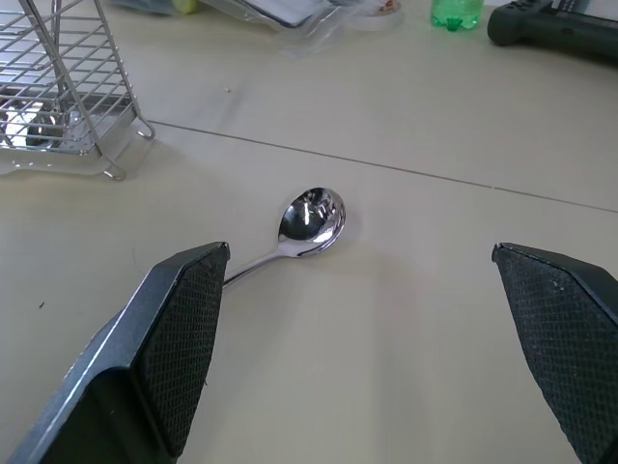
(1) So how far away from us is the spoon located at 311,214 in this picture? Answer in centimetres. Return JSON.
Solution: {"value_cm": 24.1}
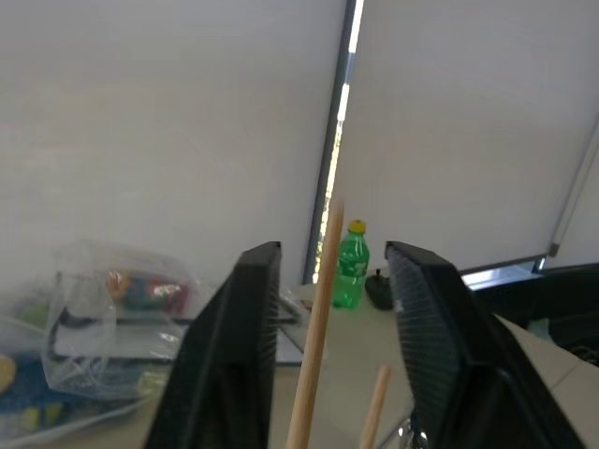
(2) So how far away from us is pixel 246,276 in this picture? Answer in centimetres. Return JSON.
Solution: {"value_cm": 7.6}
